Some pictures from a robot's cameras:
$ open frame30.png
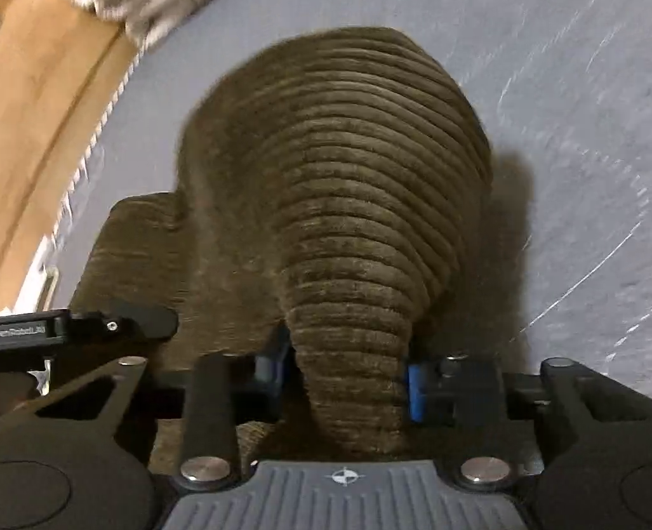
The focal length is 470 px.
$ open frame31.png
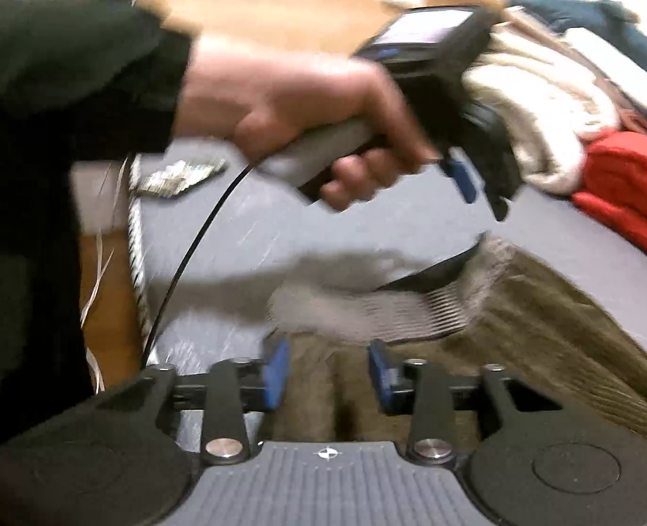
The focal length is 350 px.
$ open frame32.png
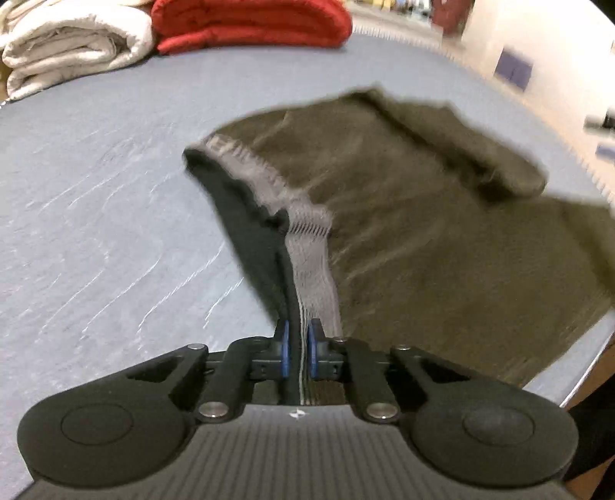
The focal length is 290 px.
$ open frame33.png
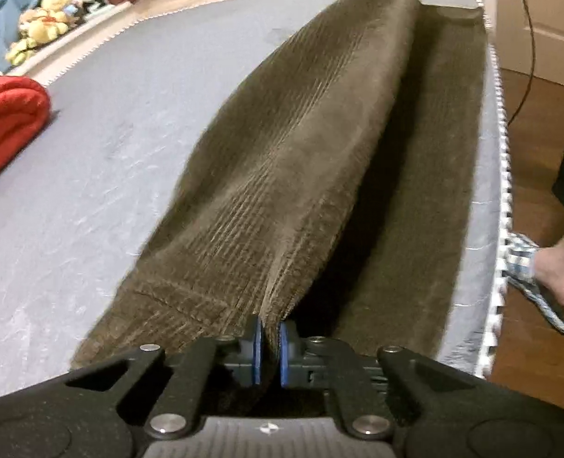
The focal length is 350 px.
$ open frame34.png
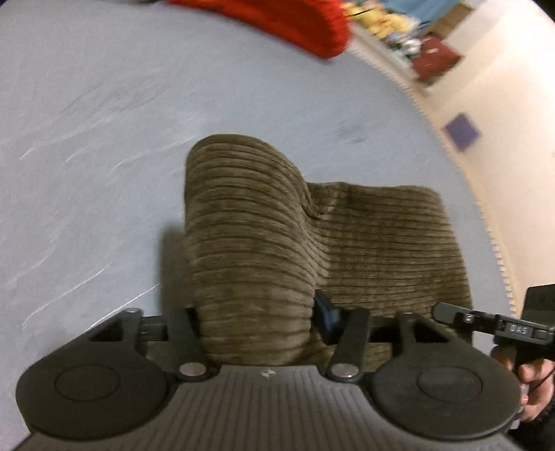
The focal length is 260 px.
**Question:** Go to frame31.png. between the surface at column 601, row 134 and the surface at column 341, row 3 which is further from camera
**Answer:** The surface at column 341, row 3

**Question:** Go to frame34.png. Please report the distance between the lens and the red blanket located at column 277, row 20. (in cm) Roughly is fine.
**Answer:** Roughly 55 centimetres

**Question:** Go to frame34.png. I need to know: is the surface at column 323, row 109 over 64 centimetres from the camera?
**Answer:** No

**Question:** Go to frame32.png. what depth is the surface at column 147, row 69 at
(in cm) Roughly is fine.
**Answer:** Roughly 50 centimetres

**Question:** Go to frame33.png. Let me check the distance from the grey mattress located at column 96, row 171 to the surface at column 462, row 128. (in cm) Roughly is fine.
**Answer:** Roughly 47 centimetres

